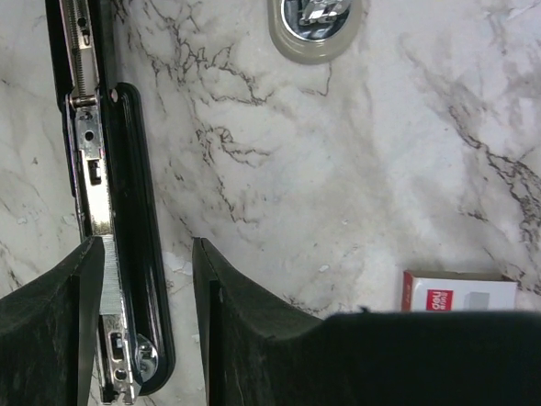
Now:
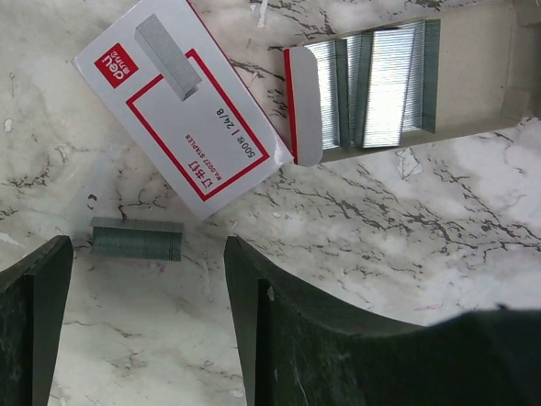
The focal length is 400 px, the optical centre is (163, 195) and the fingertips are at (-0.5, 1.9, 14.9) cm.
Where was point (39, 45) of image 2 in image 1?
[388, 244]
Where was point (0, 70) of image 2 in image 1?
[351, 237]
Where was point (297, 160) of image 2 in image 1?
out of view
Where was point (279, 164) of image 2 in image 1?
out of view
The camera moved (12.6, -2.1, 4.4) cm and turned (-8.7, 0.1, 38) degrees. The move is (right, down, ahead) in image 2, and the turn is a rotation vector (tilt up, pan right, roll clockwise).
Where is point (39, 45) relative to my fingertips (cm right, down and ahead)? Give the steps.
In image 1: (388, 244)
Lens distortion: small
Corrected for the turn = (388, 244) rotated by (8.7, -0.1, -38) degrees = (354, 36)
Shift in x = 354 − 39 = 315 px
Pixels from centre = 354 − 163 = 191 px
Depth = (focal length × move right − pixels from centre × move ahead) / shift = (400 × 12.6 − 191 × 4.4) / 315 = (5040 − 840.4) / 315 = 4199.6 / 315 = 13.3 cm
Right of the camera = (x − centre x) × depth / focal length = (39 − 163) × 13.3 / 400 = -4.1 cm
Down from the camera = (y − centre y) × depth / focal length = (45 − 195) × 13.3 / 400 = -5.0 cm
Offset = (right, down, depth) − fingertips = (-4.1, -5.0, 13.3) − (-0.5, 1.9, 14.9) = (-3.6, -6.9, -1.6) cm
Between the fingers? no
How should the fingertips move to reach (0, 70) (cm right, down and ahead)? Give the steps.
In image 1: (351, 237)
Lens distortion: small
Corrected for the turn = (351, 237) rotated by (8.7, -0.1, -38) degrees = (320, 54)
Shift in x = 320 − 0 = 320 px
Pixels from centre = 320 − 163 = 157 px
Depth = (focal length × move right − pixels from centre × move ahead) / shift = (400 × 12.6 − 157 × 4.4) / 320 = (5040 − 690.8) / 320 = 4349.2 / 320 = 13.6 cm
Right of the camera = (x − centre x) × depth / focal length = (0 − 163) × 13.6 / 400 = -5.5 cm
Down from the camera = (y − centre y) × depth / focal length = (70 − 195) × 13.6 / 400 = -4.2 cm
Offset = (right, down, depth) − fingertips = (-5.5, -4.2, 13.6) − (-0.5, 1.9, 14.9) = (-5.0, -6.1, -1.3) cm
Between the fingers? no
